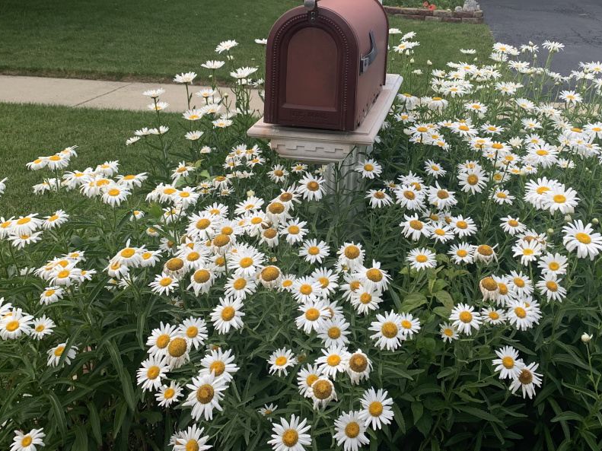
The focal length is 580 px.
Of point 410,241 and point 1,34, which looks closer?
point 410,241

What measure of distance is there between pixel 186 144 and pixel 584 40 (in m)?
8.63

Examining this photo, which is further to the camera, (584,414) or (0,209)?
(0,209)

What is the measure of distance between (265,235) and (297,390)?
586 mm

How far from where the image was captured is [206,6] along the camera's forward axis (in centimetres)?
1261

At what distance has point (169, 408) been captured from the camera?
2265mm

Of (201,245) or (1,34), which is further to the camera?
(1,34)

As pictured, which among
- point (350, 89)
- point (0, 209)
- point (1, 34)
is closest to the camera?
point (350, 89)

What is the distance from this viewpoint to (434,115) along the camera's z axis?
3795 millimetres

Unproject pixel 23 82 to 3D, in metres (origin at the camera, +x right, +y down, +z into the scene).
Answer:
(-3.55, -1.84, 7.61)

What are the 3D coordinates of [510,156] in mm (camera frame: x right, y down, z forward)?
(1063, -352, 2877)

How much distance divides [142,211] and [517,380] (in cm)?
192

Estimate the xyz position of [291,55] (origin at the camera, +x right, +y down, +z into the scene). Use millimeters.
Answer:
(-39, -754, 2566)

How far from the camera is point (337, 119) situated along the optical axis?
263 cm

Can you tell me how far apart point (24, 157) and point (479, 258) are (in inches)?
176

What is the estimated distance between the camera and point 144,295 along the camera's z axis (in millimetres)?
2368

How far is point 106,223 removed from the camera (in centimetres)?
267

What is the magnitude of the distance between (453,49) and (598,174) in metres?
6.64

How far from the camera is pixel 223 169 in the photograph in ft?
11.4

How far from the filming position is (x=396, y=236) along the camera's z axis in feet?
8.66

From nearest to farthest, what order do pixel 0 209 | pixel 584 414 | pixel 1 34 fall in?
pixel 584 414, pixel 0 209, pixel 1 34

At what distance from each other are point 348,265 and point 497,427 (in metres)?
0.84

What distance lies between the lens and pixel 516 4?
1523 centimetres
